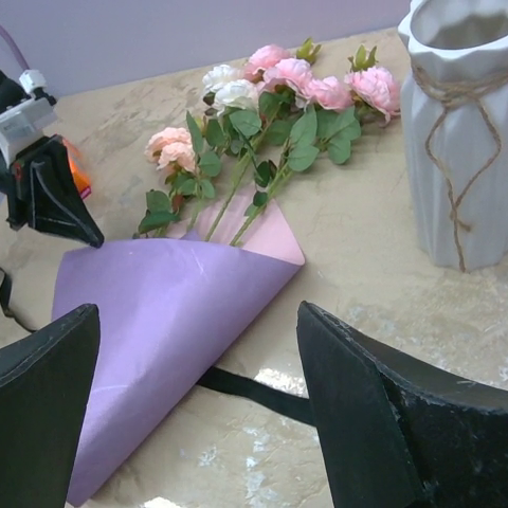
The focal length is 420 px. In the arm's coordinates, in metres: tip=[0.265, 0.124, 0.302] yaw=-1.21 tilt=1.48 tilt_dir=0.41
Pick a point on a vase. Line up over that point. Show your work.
Vase: at (466, 89)
Spot straight below the gripper: (357, 444)
Error right in the picture ≈ 0.128 m
Error up in the picture ≈ 0.131 m
Picture right, in the arm's axes = (cos(yaw), sin(yaw)) = (cos(-1.21), sin(-1.21)) = (0.353, -0.936)
Picture up, in the arm's axes = (-sin(yaw), cos(yaw)) = (0.936, 0.353)
Move = error right * picture right + error up * picture up = 0.128 * (0.353, -0.936) + 0.131 * (0.936, 0.353) = (0.168, -0.074) m
Target = tip + move = (0.265, 0.124) + (0.168, -0.074) = (0.433, 0.050) m
Distance to move = sqrt(0.168^2 + (-0.074)^2) = 0.184 m
Lined up before the move (within 0.02 m)? 0.184 >= 0.02, so no
